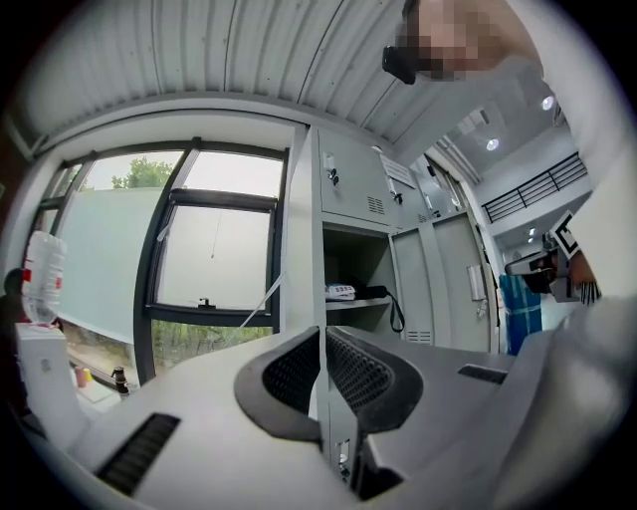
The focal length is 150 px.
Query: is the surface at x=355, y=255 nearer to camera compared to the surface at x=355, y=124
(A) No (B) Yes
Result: B
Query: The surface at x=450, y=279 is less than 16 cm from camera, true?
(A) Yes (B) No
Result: B
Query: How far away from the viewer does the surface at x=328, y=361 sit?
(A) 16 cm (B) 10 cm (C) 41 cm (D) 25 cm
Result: B
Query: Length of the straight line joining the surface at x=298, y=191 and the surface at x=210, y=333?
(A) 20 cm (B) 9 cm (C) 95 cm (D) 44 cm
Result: C
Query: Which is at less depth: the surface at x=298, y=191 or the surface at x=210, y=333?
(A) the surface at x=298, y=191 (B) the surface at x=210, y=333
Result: A
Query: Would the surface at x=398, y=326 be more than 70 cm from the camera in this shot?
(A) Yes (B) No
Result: B
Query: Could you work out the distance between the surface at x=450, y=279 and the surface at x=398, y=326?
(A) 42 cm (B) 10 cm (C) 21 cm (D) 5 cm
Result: C
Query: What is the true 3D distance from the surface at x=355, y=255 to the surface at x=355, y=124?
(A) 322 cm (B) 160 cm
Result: B
